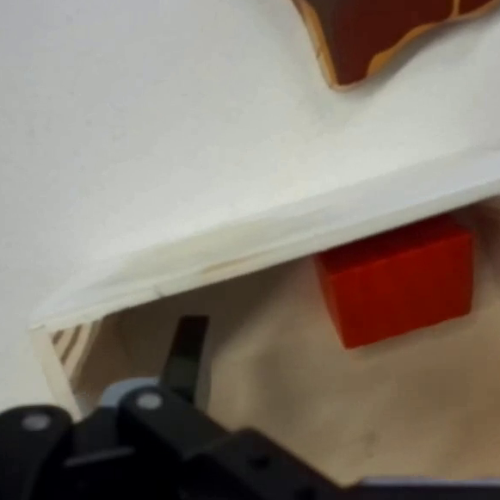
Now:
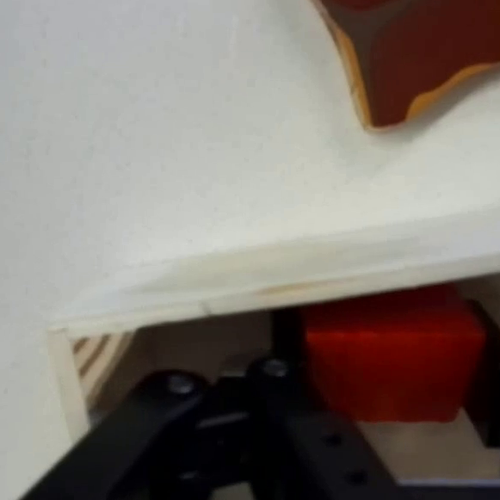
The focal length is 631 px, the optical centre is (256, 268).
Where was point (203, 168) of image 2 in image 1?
[191, 132]
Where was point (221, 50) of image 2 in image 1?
[199, 25]
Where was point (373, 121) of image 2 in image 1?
[338, 80]
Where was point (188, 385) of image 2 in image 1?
on the gripper
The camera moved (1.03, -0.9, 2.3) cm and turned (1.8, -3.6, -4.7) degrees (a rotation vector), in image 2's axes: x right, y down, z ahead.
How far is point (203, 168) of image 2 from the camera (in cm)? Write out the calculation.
Match in image 1: (191, 132)
Lens distortion: small
Corrected for the turn = (191, 132) rotated by (-1.8, 3.6, 4.7) degrees = (242, 150)
Parallax in x = 242 - 203 = 39 px
Pixels from centre = 242 - 256 = -14 px
Depth = (focal length * move right - pixels from centre * move ahead) / parallax = (631 * 1.03 - (-14) * 2.3) / 39 = (649.93 - (-32.2)) / 39 = 682.13 / 39 = 17.5 cm
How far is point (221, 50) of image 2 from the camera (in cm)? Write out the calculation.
Match in image 1: (199, 25)
Lens distortion: small
Corrected for the turn = (199, 25) rotated by (-1.8, 3.6, 4.7) degrees = (258, 46)
Parallax in x = 258 - 221 = 37 px
Pixels from centre = 258 - 256 = 2 px
Depth = (focal length * move right - pixels from centre * move ahead) / parallax = (631 * 1.03 - 2 * 2.3) / 37 = (649.93 - 4.6) / 37 = 645.33 / 37 = 17.4 cm
